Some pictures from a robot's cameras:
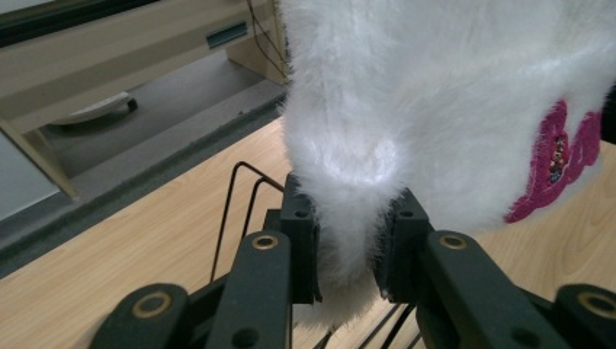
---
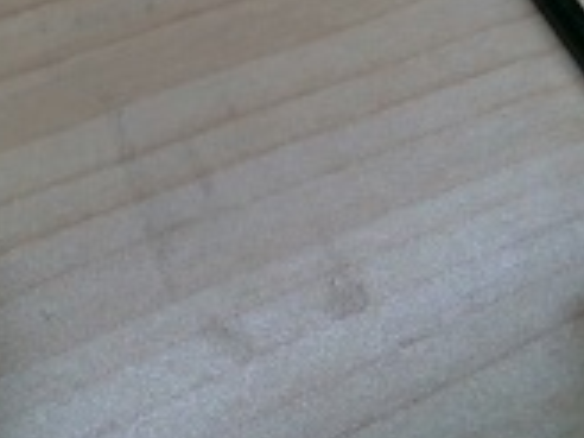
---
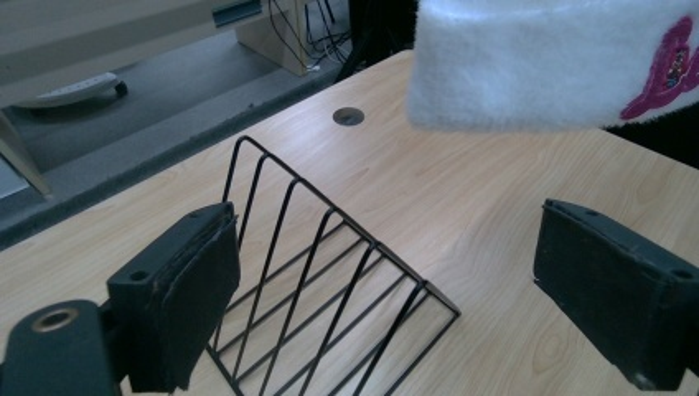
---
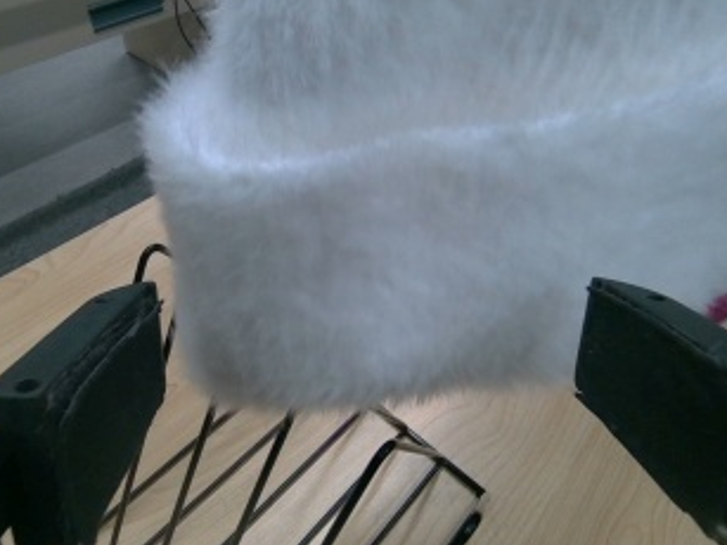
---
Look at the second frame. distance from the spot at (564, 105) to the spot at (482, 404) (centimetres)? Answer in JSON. {"estimate_cm": 4.7}
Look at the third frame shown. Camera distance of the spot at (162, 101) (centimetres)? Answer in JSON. {"estimate_cm": 160.8}
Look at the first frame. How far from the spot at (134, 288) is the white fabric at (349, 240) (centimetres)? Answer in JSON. {"estimate_cm": 36.6}
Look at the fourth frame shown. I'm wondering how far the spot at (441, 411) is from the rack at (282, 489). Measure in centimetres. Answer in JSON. {"estimate_cm": 12.1}
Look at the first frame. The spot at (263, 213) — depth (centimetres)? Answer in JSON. {"estimate_cm": 42.8}
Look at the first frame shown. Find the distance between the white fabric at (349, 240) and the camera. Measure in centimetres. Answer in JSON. {"estimate_cm": 8.9}
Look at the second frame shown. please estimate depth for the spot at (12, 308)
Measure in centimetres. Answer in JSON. {"estimate_cm": 10.1}
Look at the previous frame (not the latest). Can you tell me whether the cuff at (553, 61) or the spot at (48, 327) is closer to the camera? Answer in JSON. {"estimate": "spot at (48, 327)"}
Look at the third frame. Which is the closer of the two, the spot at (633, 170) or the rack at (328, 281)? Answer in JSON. {"estimate": "rack at (328, 281)"}
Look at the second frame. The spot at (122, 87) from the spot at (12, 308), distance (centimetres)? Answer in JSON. {"estimate_cm": 3.7}
